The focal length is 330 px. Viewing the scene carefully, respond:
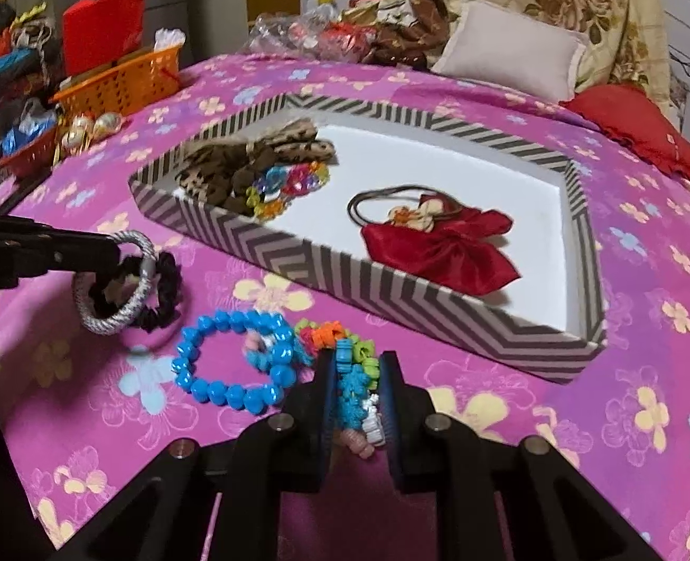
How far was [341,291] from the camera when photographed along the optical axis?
0.164 m

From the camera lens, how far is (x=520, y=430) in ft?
0.389

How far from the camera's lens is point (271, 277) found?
0.608 ft

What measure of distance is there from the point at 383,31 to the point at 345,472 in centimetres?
107.5

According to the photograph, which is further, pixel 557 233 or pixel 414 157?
pixel 414 157

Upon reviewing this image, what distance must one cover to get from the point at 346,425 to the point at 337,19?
1.192 meters

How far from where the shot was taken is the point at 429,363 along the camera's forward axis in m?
0.146

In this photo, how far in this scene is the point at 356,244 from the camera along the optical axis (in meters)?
0.203

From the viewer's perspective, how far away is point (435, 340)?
0.508 feet

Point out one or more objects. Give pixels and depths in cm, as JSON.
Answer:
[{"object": "striped tray", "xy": [367, 295], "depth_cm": 15.4}]

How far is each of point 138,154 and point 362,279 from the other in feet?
1.238

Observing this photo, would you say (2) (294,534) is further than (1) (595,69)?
No

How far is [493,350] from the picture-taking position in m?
0.138

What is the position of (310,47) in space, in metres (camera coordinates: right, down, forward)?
(-0.114, -0.733, 0.826)

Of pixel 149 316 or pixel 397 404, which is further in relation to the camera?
pixel 149 316

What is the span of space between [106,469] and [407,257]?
0.185 m

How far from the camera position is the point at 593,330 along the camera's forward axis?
11.9cm

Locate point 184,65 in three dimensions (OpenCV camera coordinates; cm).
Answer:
(-77.6, -101.9, 114.9)
